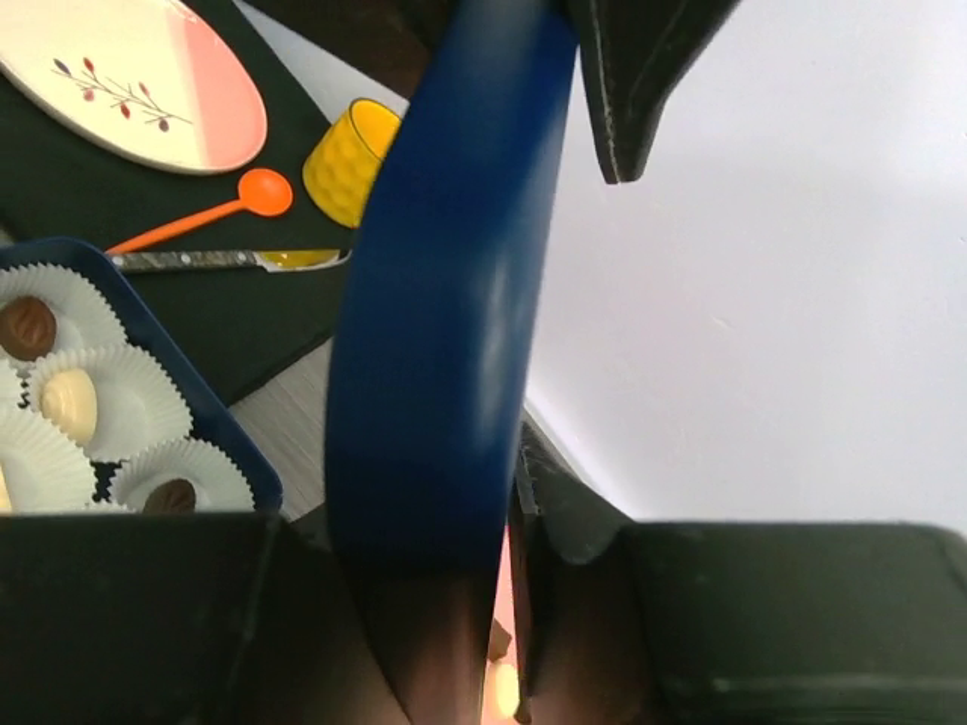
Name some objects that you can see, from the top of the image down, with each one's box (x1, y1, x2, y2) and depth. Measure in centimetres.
1. dark green placemat: [0, 0, 352, 403], 40.6 cm
2. pink and white plate: [0, 0, 267, 174], 44.9 cm
3. yellow cup: [302, 98, 400, 228], 50.9 cm
4. orange spoon: [107, 168, 293, 255], 47.8 cm
5. dark blue tray: [0, 237, 283, 511], 32.8 cm
6. knife: [110, 249, 351, 273], 49.1 cm
7. white paper cup: [0, 264, 127, 370], 32.3 cm
8. brown chocolate candy: [0, 296, 57, 361], 30.3 cm
9. white paper cup: [26, 346, 192, 462], 31.8 cm
10. white paper cup: [0, 358, 26, 406], 27.6 cm
11. white chocolate candy: [41, 369, 97, 446], 29.2 cm
12. white paper cup: [0, 406, 97, 514], 27.4 cm
13. white paper cup: [109, 440, 254, 512], 33.0 cm
14. brown chocolate candy: [142, 479, 196, 514], 31.7 cm

